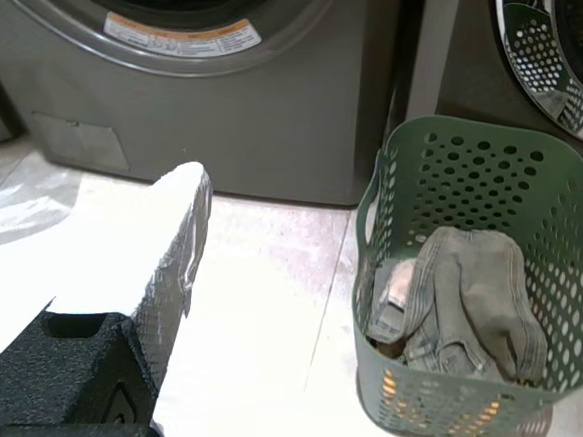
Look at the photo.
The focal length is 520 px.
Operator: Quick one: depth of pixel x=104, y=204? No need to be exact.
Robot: 108 cm from the camera.
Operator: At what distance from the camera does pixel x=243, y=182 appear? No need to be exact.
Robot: Maybe 102 cm.
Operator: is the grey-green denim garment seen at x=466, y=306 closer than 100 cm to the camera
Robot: Yes.
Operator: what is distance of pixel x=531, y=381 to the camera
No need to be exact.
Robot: Close to 71 cm.
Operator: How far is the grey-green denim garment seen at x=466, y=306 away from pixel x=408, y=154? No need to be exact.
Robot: Estimated: 24 cm.
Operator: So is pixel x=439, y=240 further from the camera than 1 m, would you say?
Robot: No.
